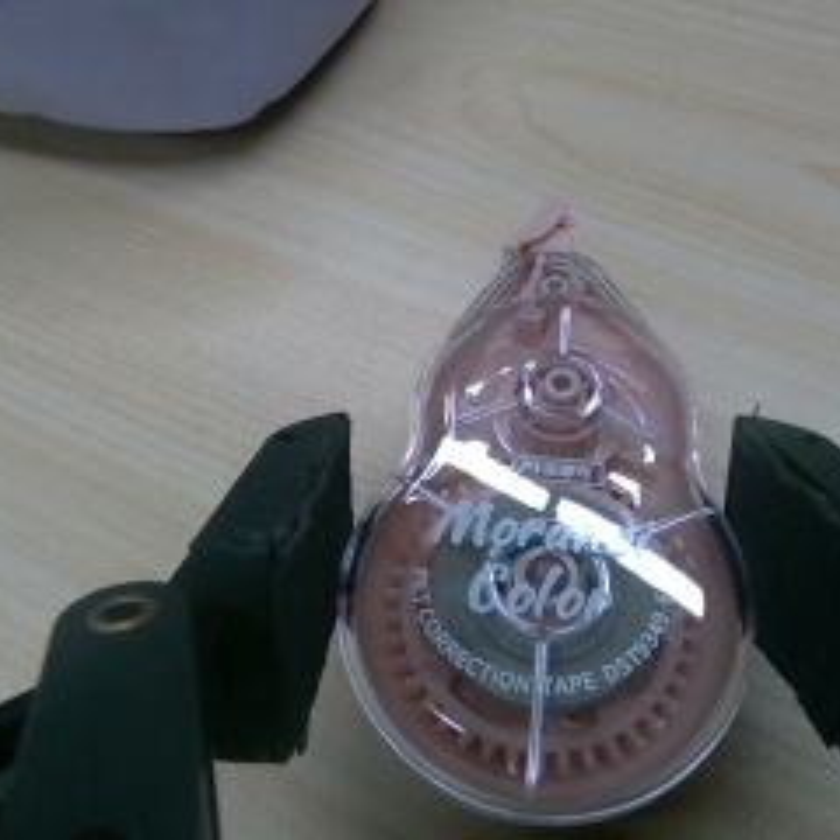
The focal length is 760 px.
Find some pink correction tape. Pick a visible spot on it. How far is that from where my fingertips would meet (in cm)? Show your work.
Where the fingertips would meet: at (534, 463), depth ≈ 11.2 cm
Pink correction tape: at (544, 631), depth ≈ 7.7 cm
Forward = object depth - fingertip depth = 7.7 - 11.2 = -3.5 cm
Right of the fingertips ≈ -0.2 cm
Down from the fingertips ≈ 1.5 cm
Straight-line distance = sqrt(forward^2 + right^2 + down^2) = sqrt((-3.5)^2 + (-0.2)^2 + 1.5^2) = 3.8 cm
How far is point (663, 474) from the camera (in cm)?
8.9
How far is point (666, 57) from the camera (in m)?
0.19
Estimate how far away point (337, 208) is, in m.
0.16
